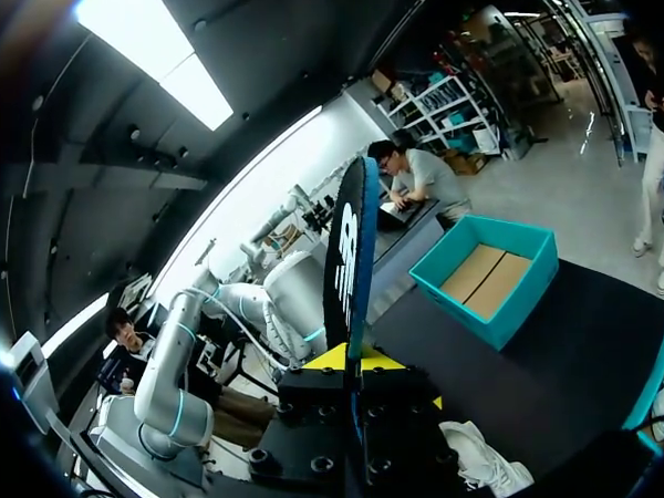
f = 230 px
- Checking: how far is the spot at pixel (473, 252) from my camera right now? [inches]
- I'd estimate 29.1 inches.
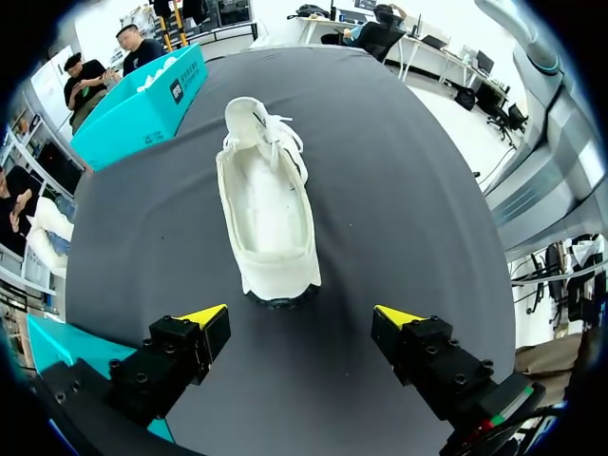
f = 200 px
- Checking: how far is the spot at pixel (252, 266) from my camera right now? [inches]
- I'd estimate 5.4 inches.
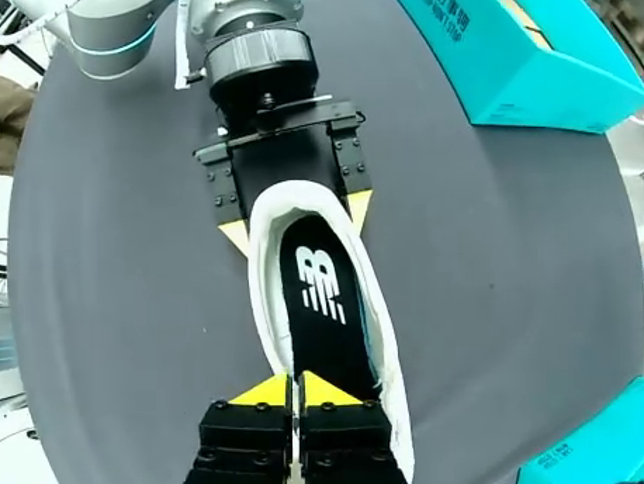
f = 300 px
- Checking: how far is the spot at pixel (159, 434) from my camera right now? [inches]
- I'd estimate 8.7 inches.
